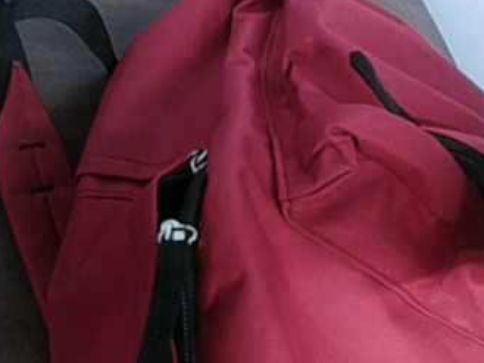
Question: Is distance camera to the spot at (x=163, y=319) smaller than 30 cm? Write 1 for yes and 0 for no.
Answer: 1

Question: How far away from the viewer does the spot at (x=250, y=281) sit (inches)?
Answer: 5.9

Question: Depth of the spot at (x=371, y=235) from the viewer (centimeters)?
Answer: 19.9

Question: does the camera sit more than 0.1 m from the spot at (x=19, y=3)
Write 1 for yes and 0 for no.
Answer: 1

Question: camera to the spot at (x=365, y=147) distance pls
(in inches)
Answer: 7.6

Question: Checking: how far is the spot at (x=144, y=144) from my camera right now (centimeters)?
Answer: 21.3

